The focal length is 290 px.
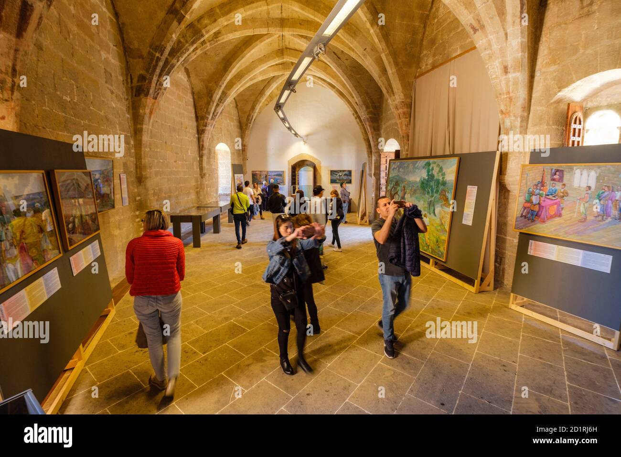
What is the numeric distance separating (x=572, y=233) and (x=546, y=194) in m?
0.58

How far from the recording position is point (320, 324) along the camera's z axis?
3.81 meters

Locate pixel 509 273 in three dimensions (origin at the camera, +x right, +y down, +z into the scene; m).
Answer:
(3.39, 0.77, 5.01)

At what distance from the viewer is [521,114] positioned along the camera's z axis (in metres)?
4.52

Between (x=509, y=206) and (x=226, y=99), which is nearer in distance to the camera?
(x=509, y=206)

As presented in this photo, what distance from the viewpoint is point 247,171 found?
51.9 feet

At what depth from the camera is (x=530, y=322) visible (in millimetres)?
3867

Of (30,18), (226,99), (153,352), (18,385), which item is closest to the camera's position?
(18,385)

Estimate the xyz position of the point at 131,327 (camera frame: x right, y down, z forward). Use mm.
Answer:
(-2253, 1243, 3709)

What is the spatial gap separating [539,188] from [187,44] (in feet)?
24.8

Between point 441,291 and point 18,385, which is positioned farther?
point 441,291

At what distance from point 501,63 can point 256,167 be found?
12709 mm

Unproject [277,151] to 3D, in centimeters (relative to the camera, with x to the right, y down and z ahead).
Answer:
(-175, -405, 1556)

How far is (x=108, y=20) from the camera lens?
5.50m

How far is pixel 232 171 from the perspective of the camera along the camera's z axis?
47.3 ft

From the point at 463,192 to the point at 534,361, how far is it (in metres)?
2.88

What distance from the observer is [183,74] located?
9.28 meters

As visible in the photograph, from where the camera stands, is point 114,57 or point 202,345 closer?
point 202,345

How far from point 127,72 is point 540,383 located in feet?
27.9

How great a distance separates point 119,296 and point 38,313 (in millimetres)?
2661

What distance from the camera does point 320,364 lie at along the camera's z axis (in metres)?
2.99

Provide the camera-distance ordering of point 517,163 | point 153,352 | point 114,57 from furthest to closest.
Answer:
point 114,57 > point 517,163 > point 153,352

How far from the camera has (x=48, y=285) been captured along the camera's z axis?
2.43 m
